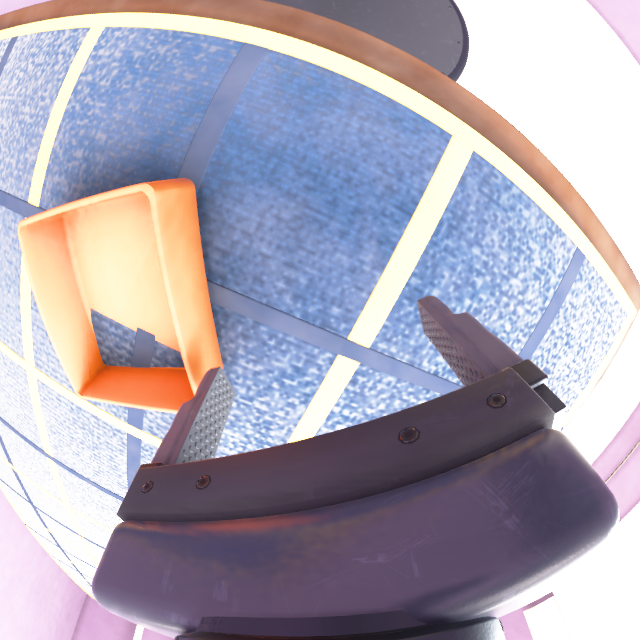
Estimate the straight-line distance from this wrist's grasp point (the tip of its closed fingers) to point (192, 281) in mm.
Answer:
82

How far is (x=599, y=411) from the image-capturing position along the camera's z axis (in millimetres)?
1348

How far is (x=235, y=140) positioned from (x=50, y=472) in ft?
1.724

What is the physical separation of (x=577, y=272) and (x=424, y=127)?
182 millimetres

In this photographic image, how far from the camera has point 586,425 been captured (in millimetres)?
1385

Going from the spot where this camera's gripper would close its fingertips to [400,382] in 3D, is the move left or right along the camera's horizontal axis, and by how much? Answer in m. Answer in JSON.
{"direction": "right", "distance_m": 0.062}

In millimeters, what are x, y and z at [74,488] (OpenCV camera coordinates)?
(-379, 260, 293)

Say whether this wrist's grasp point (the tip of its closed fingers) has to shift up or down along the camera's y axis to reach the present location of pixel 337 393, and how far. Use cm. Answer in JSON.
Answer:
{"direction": "down", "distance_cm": 4.0}

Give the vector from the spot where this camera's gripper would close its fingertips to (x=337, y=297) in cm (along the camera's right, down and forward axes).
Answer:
(1.1, -3.1, 3.7)

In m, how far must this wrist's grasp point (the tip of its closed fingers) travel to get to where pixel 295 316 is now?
0.048

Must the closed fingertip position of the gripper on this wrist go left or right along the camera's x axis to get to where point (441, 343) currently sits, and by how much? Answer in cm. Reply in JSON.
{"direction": "right", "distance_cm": 5.3}

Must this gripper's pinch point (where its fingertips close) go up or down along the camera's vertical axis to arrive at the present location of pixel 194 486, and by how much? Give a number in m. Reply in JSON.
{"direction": "down", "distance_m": 0.025}

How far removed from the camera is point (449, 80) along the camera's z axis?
144mm

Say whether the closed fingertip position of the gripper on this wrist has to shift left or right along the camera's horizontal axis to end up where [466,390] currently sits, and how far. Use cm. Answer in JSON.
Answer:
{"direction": "right", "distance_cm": 3.3}

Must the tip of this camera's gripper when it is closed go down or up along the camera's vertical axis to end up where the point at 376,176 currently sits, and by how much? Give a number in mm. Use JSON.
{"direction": "up", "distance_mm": 103}

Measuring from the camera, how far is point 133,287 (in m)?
0.180

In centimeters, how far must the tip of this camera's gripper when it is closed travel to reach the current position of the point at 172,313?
7.9

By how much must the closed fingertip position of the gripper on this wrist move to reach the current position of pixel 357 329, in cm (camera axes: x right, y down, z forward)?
(2.5, -1.0, 4.6)

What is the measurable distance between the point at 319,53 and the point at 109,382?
0.904ft

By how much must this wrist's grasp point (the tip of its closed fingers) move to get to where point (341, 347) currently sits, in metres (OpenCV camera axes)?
(0.015, 0.003, 0.050)
